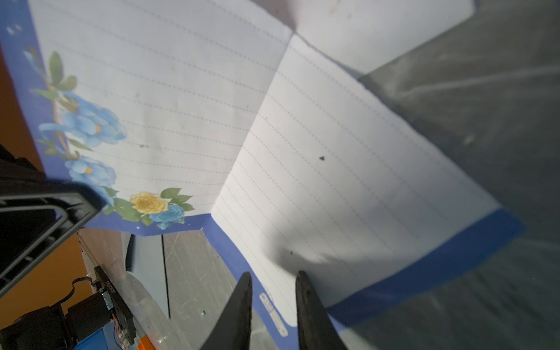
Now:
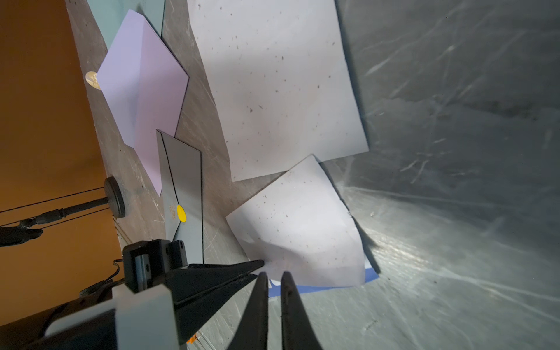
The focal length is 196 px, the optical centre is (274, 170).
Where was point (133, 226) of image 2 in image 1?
[94, 238]
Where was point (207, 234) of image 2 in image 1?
[168, 236]
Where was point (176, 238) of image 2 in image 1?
[133, 246]
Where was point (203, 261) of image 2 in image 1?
[165, 276]
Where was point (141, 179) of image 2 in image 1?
hidden
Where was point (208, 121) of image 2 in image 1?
hidden
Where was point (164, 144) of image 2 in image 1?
hidden
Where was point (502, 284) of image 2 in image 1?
out of view
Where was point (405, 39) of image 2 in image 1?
out of view
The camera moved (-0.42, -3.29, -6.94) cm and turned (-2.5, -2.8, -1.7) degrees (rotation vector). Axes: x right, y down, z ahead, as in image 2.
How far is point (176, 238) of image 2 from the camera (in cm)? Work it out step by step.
Match in image 1: (133, 246)
Lens distortion: small
Corrected for the turn = (133, 246) rotated by (2.5, 2.8, 1.7) degrees = (147, 230)
Shift in x = 147 - 176 = -29 px
Pixels from centre = 147 - 274 = -127 px
Depth = (focal length · move right - pixels from centre · move ahead) / shift = (196 · (-0.42) - (-127) · (-6.94)) / (-29) = (-82.32 - 881.38) / (-29) = -963.7 / (-29) = 33.2 cm
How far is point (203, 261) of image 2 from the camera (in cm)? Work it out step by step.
Match in image 1: (165, 276)
Lens distortion: small, but non-square pixels can throw off triangulation
Depth by eye ≈ 29.0 cm
